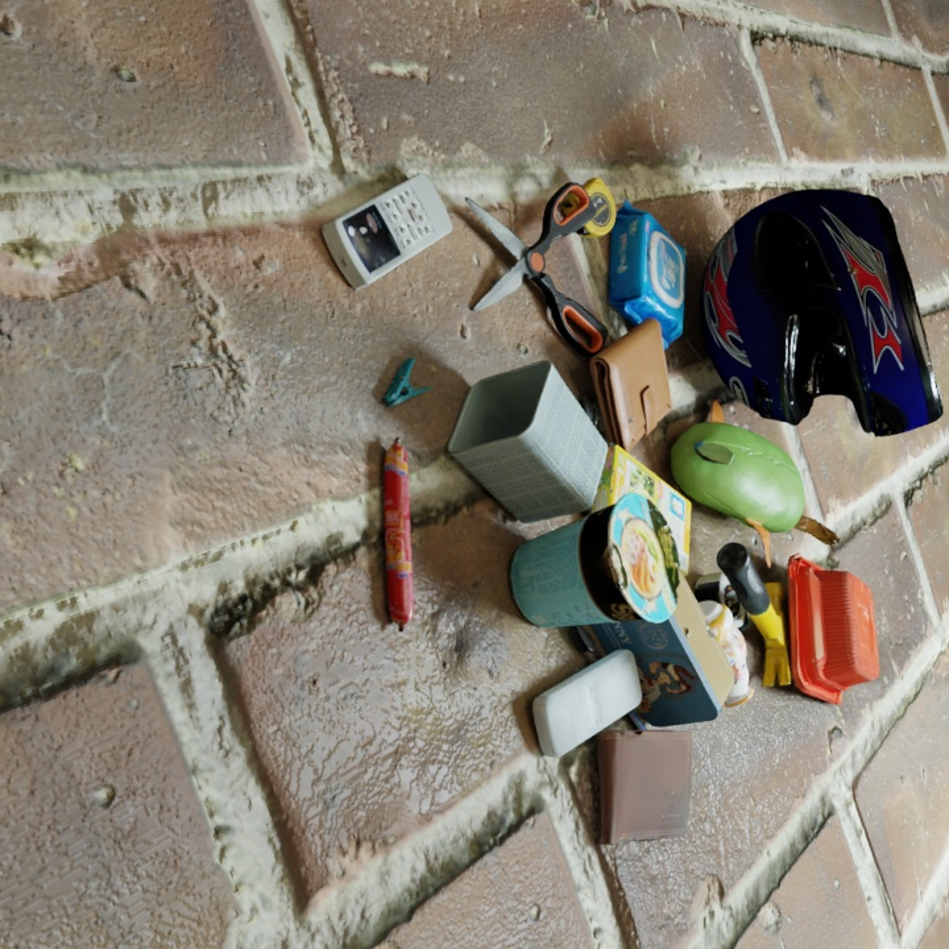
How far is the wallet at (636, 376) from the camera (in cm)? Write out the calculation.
Edges: (654, 320), (627, 448)
Physical size across the view ≈ 13.5 cm
Size in the image = sqrt((654 - 627)^2 + (448 - 320)^2) = 131 px
Focal length ≈ 1210 px
Depth = focal length * physical size / size in the image = 1210 * 13.5 / 131 = 124.7 cm
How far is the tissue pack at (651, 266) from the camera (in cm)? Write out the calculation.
Edges: (626, 202), (667, 347)
Physical size across the view ≈ 16.6 cm
Size in the image = sqrt((667 - 626)^2 + (347 - 202)^2) = 151 px
Depth = focal length * physical size / size in the image = 1210 * 16.6 / 151 = 133.0 cm
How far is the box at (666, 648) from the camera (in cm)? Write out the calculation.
Edges: (580, 627), (722, 708)
Physical size across the view ≈ 15.3 cm
Size in the image = sqrt((722 - 580)^2 + (708 - 627)^2) = 163 px
Depth = focal length * physical size / size in the image = 1210 * 15.3 / 163 = 113.6 cm
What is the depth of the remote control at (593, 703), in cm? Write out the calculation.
Edges: (536, 734), (638, 674)
Physical size across the view ≈ 10.5 cm
Size in the image = sqrt((638 - 536)^2 + (734 - 674)^2) = 118 px
Depth = focal length * physical size / size in the image = 1210 * 10.5 / 118 = 107.7 cm
